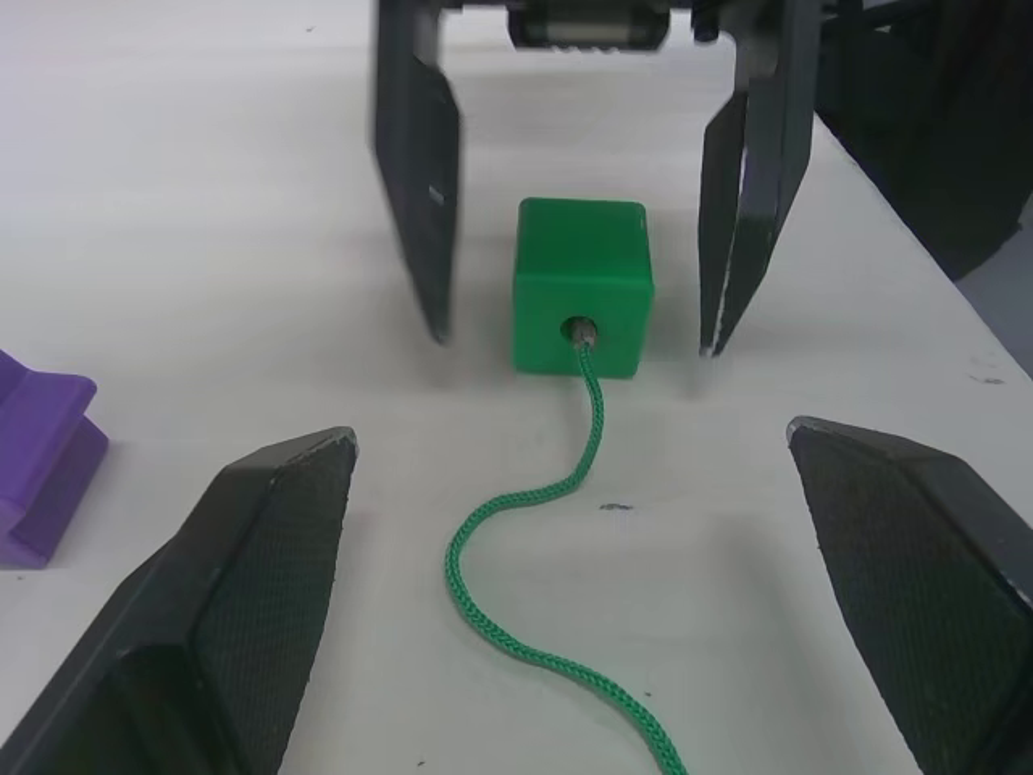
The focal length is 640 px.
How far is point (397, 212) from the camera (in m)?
0.12
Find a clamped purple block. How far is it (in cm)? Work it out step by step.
Location: (52, 448)
Opposite edges: (54, 375), (54, 549)
Apparent span = 549 − 375 = 174 px
Physical span ≈ 3.2 cm
Distance = focal length × physical span / apparent span = 640 × 3.2 / 174 = 11.8 cm
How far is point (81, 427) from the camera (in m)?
0.12
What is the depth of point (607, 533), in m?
0.12
